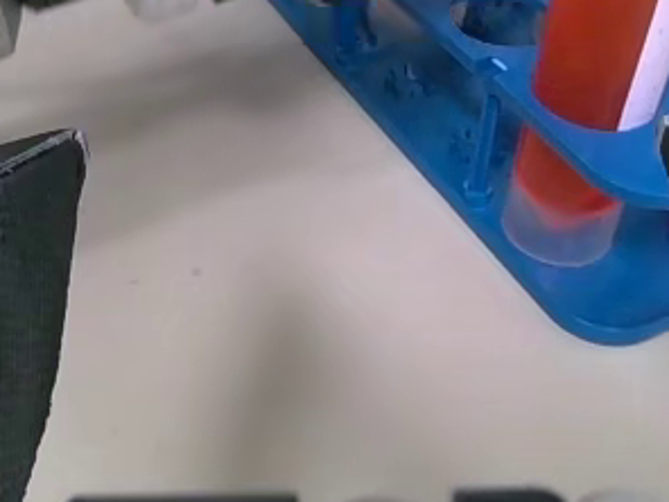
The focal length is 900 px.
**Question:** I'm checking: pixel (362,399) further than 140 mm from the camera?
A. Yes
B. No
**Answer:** A. Yes

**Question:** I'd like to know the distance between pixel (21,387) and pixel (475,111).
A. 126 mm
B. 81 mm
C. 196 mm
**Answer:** C. 196 mm

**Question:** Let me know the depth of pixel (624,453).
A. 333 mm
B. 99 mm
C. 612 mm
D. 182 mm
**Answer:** D. 182 mm

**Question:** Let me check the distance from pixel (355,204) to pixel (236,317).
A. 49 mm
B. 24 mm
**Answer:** A. 49 mm

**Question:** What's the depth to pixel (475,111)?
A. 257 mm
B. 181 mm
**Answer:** A. 257 mm

